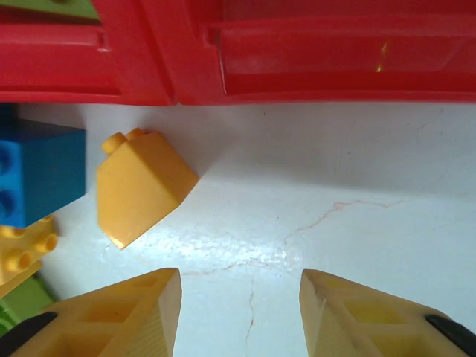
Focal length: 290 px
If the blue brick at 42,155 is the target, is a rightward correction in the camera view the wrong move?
Yes.
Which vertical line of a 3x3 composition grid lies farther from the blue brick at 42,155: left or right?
Right.
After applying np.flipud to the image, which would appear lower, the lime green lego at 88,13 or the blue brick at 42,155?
The lime green lego.
